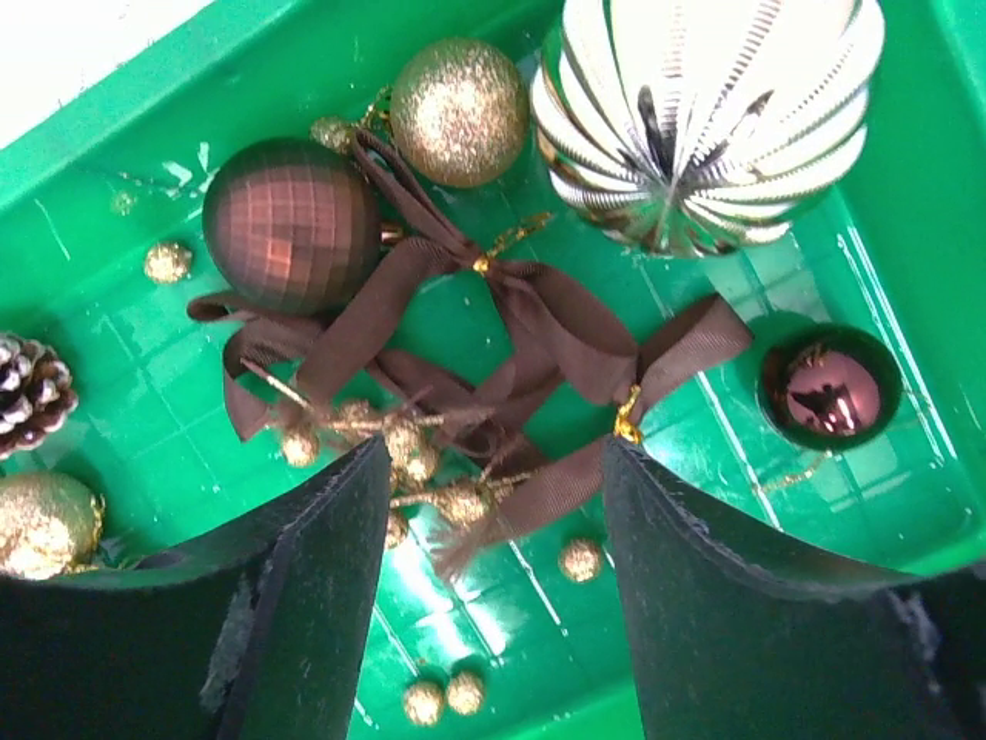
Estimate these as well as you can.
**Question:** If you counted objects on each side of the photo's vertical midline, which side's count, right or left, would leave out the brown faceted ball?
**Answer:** right

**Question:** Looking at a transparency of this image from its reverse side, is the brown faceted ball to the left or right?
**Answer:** right

